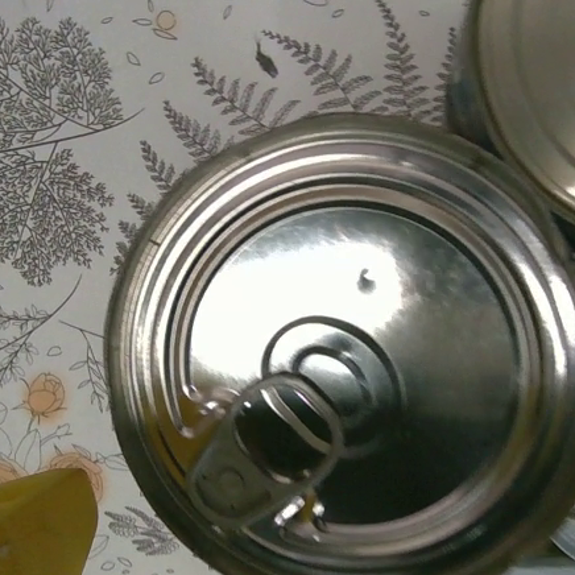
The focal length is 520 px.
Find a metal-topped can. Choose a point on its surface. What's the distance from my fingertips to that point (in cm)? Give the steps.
Where the fingertips would meet: pixel (349, 489), depth ≈ 9.4 cm
Metal-topped can: pixel (359, 350), depth ≈ 8.6 cm
Ahead = object depth - fingertip depth = 8.6 - 9.4 = -0.8 cm
Right of the fingertips ≈ 0.2 cm
Down from the fingertips ≈ -2.6 cm
Straight-line distance = √(ahead² + right² + down²) = √((-0.8)² + 0.2² + (-2.6)²) = 2.7 cm
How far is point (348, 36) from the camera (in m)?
0.186
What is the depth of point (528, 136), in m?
0.084
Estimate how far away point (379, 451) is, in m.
0.088
